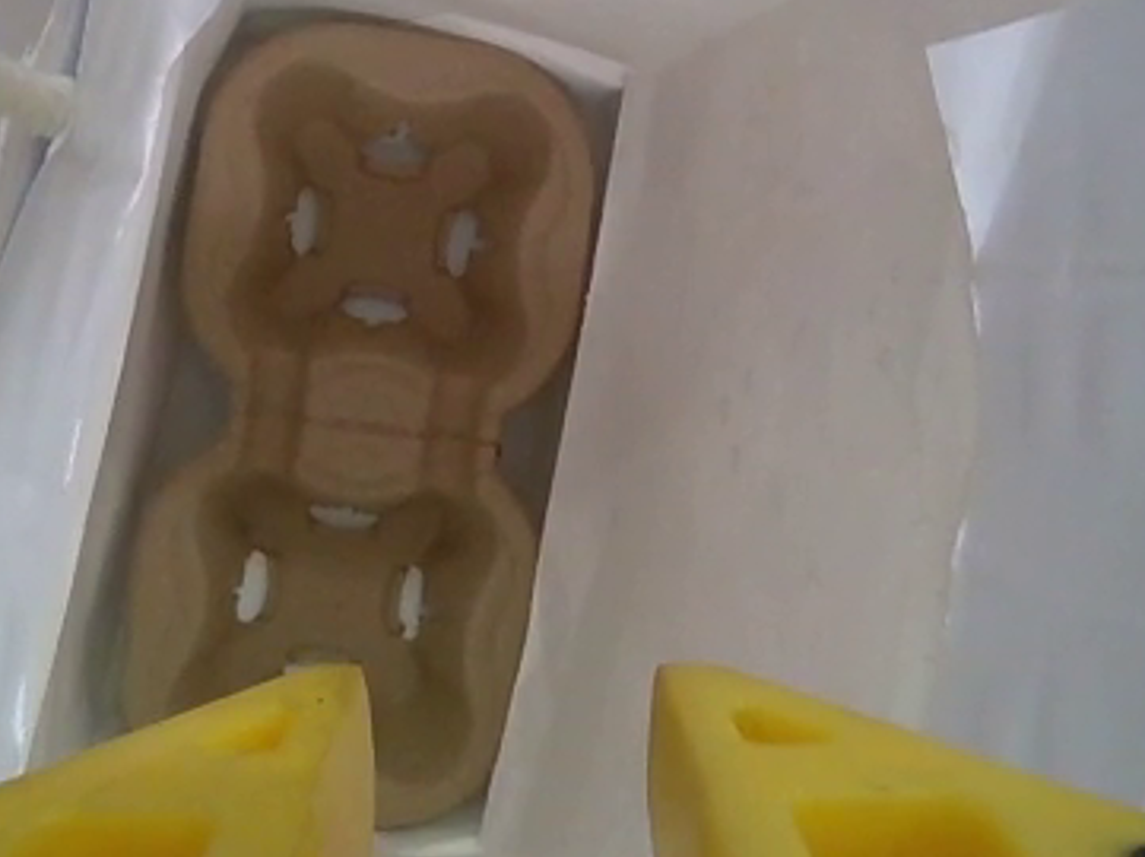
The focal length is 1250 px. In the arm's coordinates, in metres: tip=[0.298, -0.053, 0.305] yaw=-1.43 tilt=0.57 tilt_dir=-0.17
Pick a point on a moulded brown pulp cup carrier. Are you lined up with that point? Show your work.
Moulded brown pulp cup carrier: pixel (379, 379)
Going straight down, the gripper lands at: (336, 477)
Error right in the picture ≈ 0.011 m
Error up in the picture ≈ 0.026 m
Picture right, in the arm's axes = (cos(yaw), sin(yaw)) = (cos(-1.43), sin(-1.43)) = (0.140, -0.990)
Picture up, in the arm's axes = (-sin(yaw), cos(yaw)) = (0.990, 0.140)
Move = error right × picture right + error up × picture up = 0.011 × (0.140, -0.990) + 0.026 × (0.990, 0.140) = (0.027, -0.007) m
Target = tip + move = (0.298, -0.053) + (0.027, -0.007) = (0.325, -0.060) m
Distance to move = √(0.027² + (-0.007)²) = 0.028 m
Lined up (within 0.02 m)? 0.028 ≥ 0.02, so no
